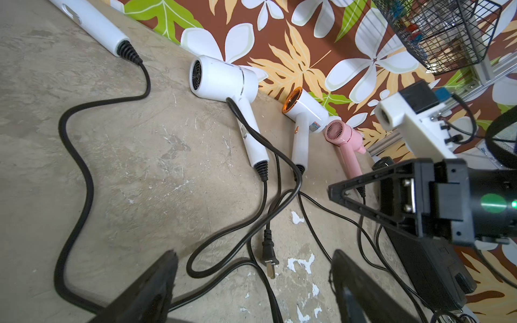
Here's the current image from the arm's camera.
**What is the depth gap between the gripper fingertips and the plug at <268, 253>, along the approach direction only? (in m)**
0.086 m along the approach axis.

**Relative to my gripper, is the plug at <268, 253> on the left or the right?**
Right, judging by the image.

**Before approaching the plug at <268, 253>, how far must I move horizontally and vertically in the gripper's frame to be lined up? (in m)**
The gripper should go 0.015 m to the right and 0.108 m down.

